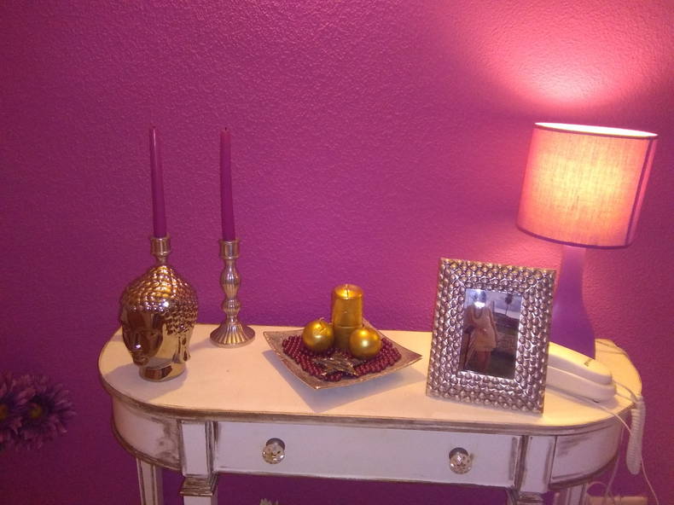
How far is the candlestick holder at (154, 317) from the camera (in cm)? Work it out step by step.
Endpoints: (158, 237), (158, 380)
Physical size ≈ 24.9 cm
Size in pixels = 380 − 237 = 143 px
Focal length ≈ 540 px
Depth = focal length × physical size ÷ size in pixels = 540 × 24.9 ÷ 143 = 94.0 cm
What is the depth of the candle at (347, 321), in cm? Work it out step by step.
Endpoints: (346, 283), (346, 350)
Physical size ≈ 12.8 cm
Size in pixels = 350 − 283 = 67 px
Depth = focal length × physical size ÷ size in pixels = 540 × 12.8 ÷ 67 = 103.2 cm
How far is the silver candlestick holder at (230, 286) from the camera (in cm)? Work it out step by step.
Endpoints: (233, 240), (232, 347)
Physical size ≈ 21.4 cm
Size in pixels = √((233 − 232)² + (347 − 240)²) = 107 px
Depth = focal length × physical size ÷ size in pixels = 540 × 21.4 ÷ 107 = 108.0 cm
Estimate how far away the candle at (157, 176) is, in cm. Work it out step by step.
Endpoints: (155, 128), (159, 238)
Physical size ≈ 17.9 cm
Size in pixels = √((159 − 155)² + (238 − 128)²) = 110 px
Depth = focal length × physical size ÷ size in pixels = 540 × 17.9 ÷ 110 = 87.9 cm
